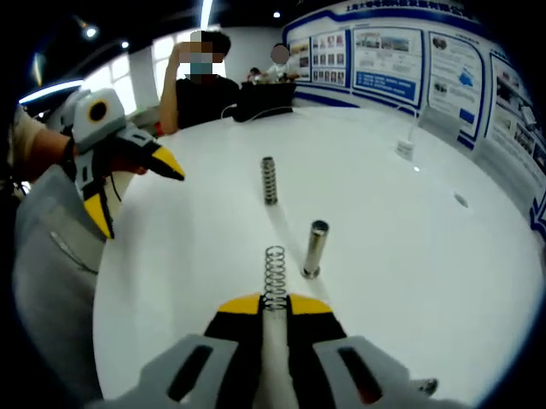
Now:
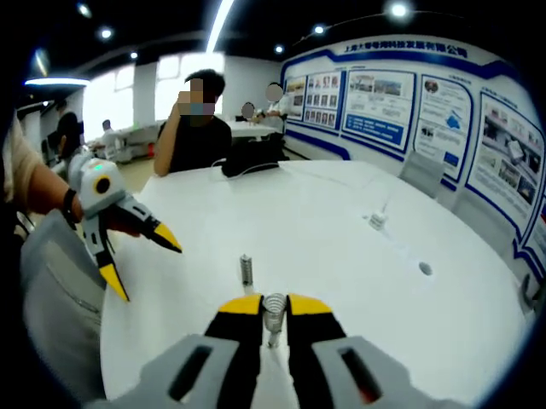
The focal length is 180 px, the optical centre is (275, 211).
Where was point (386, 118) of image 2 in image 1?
[397, 73]
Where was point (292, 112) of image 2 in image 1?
[299, 74]
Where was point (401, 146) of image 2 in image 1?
[415, 102]
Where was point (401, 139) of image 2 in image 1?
[414, 94]
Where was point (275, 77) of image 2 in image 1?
[277, 42]
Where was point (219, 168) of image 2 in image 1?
[230, 118]
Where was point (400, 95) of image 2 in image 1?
[409, 51]
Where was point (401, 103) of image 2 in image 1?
[411, 59]
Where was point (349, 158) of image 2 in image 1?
hidden
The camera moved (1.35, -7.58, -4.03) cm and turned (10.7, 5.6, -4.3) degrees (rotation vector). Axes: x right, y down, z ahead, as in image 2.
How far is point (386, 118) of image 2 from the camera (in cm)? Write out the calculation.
In image 1: (397, 73)
Lens distortion: too large to triangulate
Depth ≈ 172.2 cm
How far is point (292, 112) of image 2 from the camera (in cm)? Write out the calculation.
In image 1: (299, 74)
Lens distortion: too large to triangulate
Depth ≈ 367.5 cm
